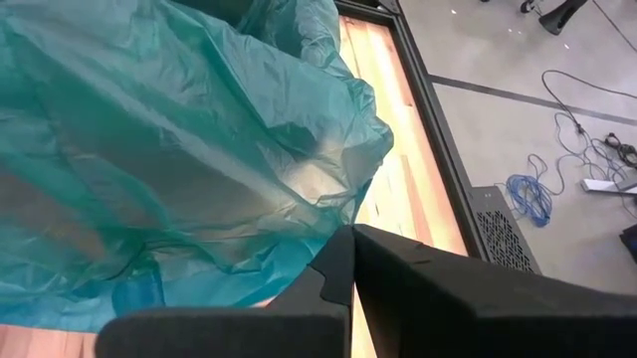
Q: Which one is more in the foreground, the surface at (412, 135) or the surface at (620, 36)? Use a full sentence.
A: In the depth comparison of the surface at (412, 135) and the surface at (620, 36), the closer one is the surface at (412, 135).
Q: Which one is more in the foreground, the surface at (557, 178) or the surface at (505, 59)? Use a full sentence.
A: In the depth comparison of the surface at (557, 178) and the surface at (505, 59), the closer one is the surface at (557, 178).
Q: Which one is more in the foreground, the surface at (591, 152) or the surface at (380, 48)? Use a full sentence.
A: In the depth comparison of the surface at (591, 152) and the surface at (380, 48), the closer one is the surface at (380, 48).
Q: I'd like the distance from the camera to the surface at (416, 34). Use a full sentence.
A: The picture puts the surface at (416, 34) at a depth of 2.25 m.
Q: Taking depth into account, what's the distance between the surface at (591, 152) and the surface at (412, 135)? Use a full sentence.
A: The 3D distance between the surface at (591, 152) and the surface at (412, 135) comes to 2.54 m.
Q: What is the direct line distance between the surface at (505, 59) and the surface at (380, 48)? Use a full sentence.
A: The direct distance between the surface at (505, 59) and the surface at (380, 48) works out to 2.49 m.
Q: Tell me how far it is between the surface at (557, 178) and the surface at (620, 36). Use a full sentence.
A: In the real scene, the surface at (557, 178) and the surface at (620, 36) are separated by 3.17 m, point to point.
